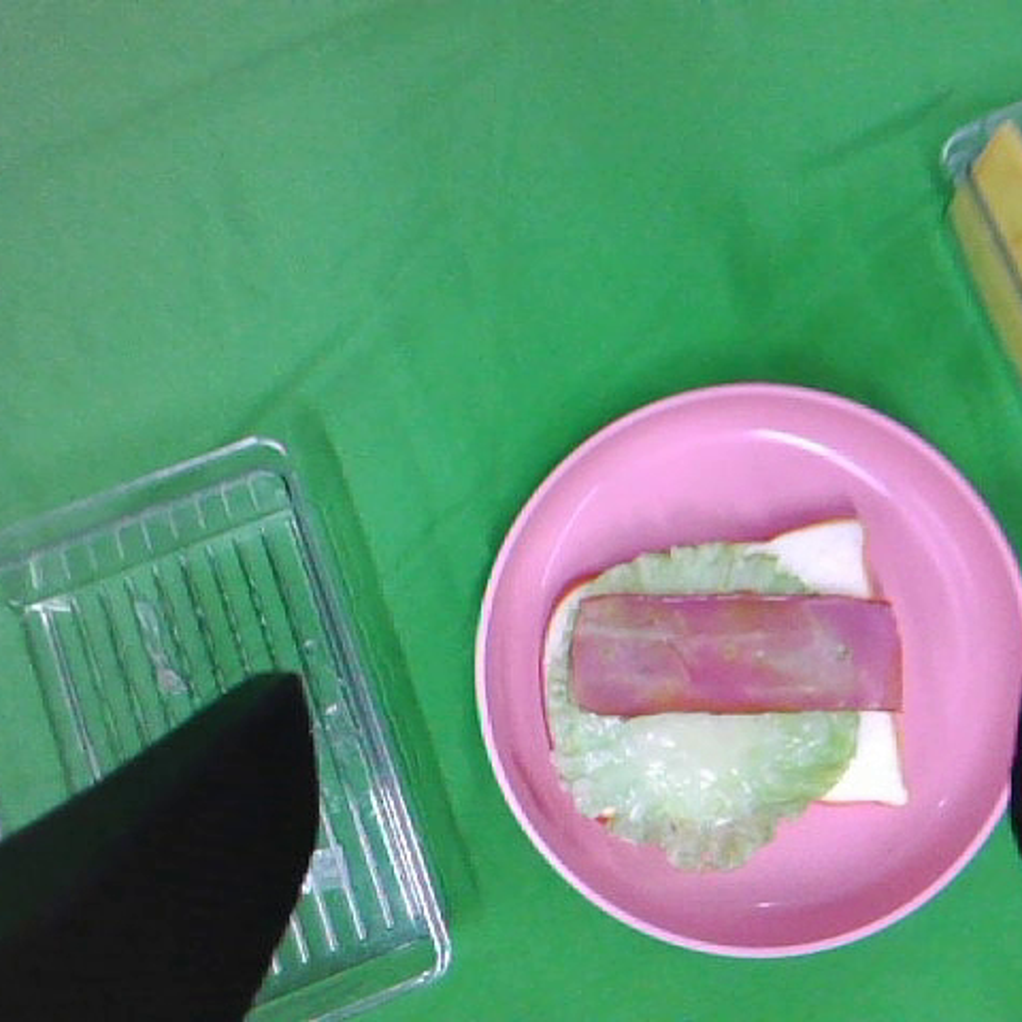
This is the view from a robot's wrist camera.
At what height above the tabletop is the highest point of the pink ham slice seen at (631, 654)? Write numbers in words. three centimetres
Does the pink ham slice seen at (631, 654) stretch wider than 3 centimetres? yes
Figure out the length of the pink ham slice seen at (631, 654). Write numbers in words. twelve centimetres
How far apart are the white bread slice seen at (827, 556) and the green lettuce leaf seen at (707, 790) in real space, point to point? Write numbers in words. ten centimetres
